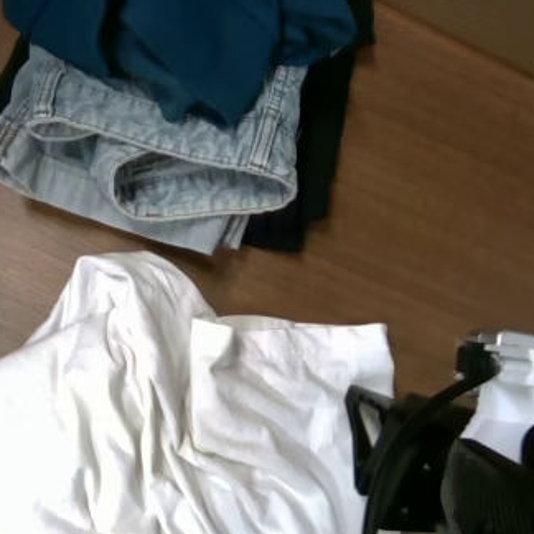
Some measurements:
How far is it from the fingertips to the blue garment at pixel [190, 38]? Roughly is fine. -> 31 centimetres.
